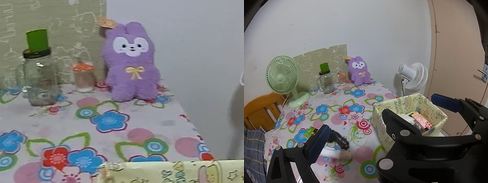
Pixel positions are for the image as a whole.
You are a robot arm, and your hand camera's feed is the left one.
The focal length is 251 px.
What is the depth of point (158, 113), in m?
0.570
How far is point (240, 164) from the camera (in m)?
0.267
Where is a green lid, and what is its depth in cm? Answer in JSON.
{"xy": [37, 41], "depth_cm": 55.4}
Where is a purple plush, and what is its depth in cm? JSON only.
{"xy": [133, 61], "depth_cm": 60.6}
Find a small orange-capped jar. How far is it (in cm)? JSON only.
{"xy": [84, 78], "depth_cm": 66.4}
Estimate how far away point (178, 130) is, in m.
0.508
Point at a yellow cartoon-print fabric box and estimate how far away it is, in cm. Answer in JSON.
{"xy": [179, 181], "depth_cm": 27.9}
